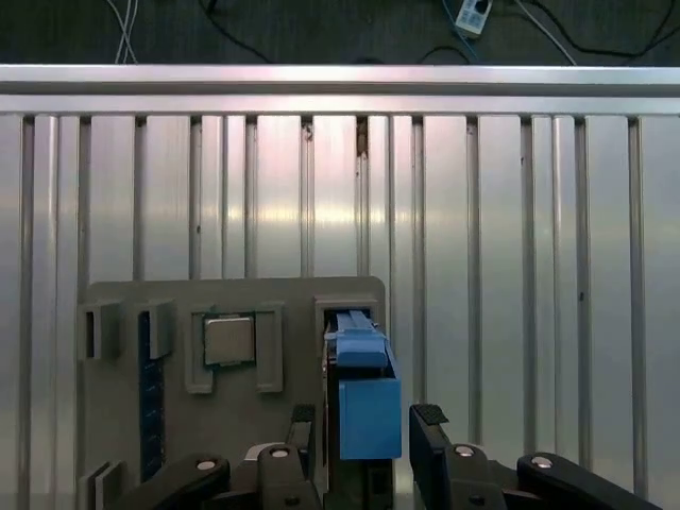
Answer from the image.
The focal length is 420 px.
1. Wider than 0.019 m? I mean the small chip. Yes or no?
yes
